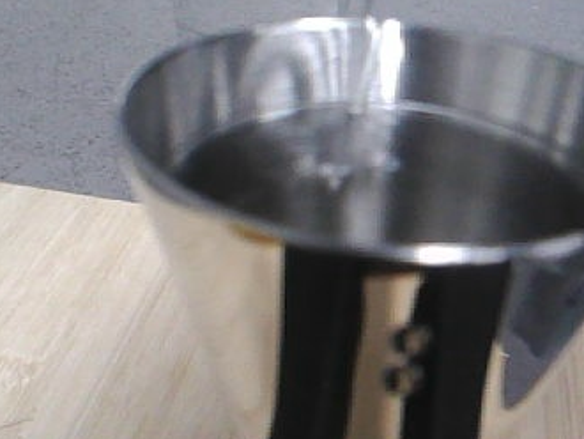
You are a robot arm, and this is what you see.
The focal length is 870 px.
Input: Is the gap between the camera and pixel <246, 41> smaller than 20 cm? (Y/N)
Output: Y
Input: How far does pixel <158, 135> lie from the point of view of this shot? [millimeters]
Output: Approx. 98 mm
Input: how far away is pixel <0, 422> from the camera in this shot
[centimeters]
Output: Approx. 24.8 cm
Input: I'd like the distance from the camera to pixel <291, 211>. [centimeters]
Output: Approx. 10.5 cm
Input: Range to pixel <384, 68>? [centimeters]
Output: Approx. 11.5 cm
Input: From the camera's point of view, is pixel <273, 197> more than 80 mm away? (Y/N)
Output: Y
